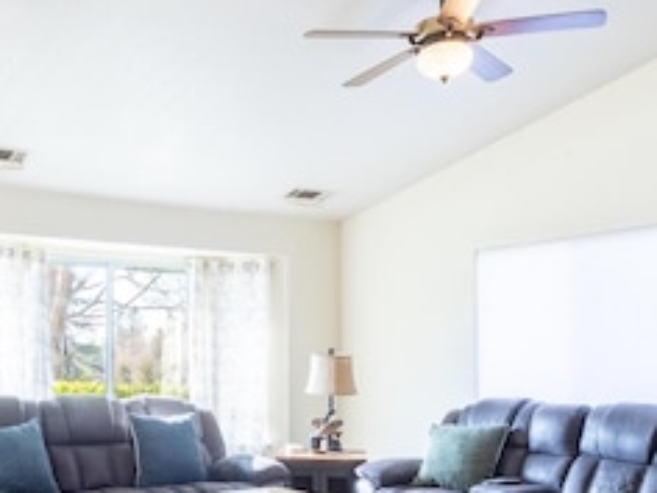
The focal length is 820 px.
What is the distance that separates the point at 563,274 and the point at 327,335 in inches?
81.5

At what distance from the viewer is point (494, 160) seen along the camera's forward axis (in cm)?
595

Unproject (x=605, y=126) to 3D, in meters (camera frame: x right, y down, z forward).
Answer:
(1.55, -0.64, 5.34)

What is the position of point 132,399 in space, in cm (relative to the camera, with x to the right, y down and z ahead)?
(-139, 108, 555)

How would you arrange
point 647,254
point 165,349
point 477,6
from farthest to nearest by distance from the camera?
point 165,349, point 647,254, point 477,6

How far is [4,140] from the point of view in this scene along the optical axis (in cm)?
466

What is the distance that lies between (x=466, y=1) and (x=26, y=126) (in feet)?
7.93

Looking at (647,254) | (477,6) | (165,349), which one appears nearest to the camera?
(477,6)

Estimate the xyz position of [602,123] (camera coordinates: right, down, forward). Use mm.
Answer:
(1539, -662, 5361)

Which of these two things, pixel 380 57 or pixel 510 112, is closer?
pixel 380 57

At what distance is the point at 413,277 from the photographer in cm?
638

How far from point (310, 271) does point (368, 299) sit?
54 centimetres

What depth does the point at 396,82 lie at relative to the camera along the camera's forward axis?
4840 mm

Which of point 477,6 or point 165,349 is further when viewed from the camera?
point 165,349

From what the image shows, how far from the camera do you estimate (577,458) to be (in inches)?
185

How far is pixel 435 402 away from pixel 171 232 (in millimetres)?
2300

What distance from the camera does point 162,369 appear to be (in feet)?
20.0

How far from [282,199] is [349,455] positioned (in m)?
2.01

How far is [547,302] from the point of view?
220 inches

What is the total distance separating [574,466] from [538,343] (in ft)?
3.54

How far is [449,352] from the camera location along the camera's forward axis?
6020 millimetres

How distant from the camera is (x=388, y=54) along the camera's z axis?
4522mm

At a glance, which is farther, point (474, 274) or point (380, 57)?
point (474, 274)
